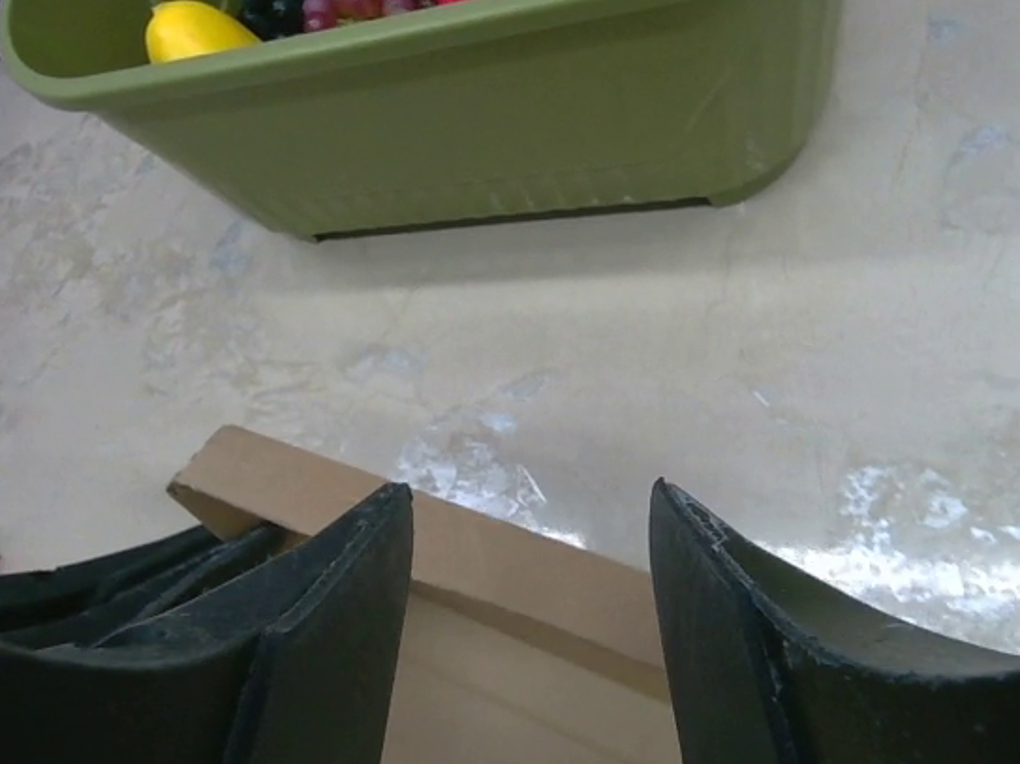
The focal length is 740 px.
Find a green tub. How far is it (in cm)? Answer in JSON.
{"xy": [665, 79], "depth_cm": 27.2}
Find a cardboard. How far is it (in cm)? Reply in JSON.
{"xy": [532, 736], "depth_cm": 32.0}
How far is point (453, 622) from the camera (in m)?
0.352
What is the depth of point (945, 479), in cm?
30.4
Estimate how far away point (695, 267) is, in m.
0.369
